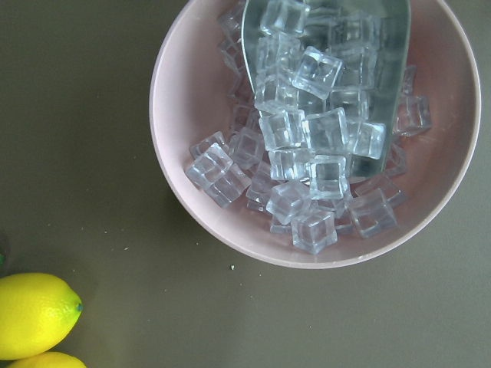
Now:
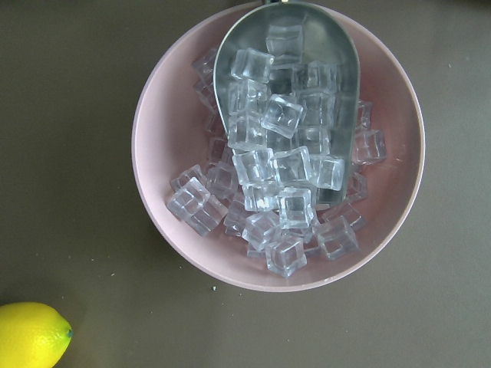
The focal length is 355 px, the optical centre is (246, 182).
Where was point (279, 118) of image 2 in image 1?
[313, 75]
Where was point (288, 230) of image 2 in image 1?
[318, 203]
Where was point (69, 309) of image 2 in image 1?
[80, 282]
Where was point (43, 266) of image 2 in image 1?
[54, 237]
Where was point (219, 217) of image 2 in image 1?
[241, 188]
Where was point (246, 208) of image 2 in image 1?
[272, 177]
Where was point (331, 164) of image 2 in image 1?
[371, 129]
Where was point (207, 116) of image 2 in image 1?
[231, 80]
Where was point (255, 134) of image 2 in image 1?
[286, 95]
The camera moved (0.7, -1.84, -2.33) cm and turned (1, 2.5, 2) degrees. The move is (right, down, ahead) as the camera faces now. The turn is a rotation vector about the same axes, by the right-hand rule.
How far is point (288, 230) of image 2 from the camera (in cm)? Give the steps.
In image 1: (318, 203)
Lens distortion: small
Corrected for the turn = (318, 203) rotated by (-1, -2.5, -2) degrees = (303, 207)
Parallax in y = 207 - 230 = -23 px
Pixels from centre = 207 - 182 = 25 px
Depth = (focal length * move down - pixels from centre * move ahead) / parallax = (355 * (-1.84) - 25 * (-2.33)) / (-23) = (-653.2 - (-58.25)) / (-23) = -594.95 / (-23) = 25.9 cm
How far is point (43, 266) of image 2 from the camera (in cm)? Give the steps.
In image 1: (54, 237)
Lens distortion: small
Corrected for the turn = (54, 237) rotated by (-1, -2.5, -2) degrees = (35, 252)
Parallax in y = 252 - 266 = -14 px
Pixels from centre = 252 - 182 = 70 px
Depth = (focal length * move down - pixels from centre * move ahead) / parallax = (355 * (-1.84) - 70 * (-2.33)) / (-14) = (-653.2 - (-163.1)) / (-14) = -490.1 / (-14) = 35.0 cm
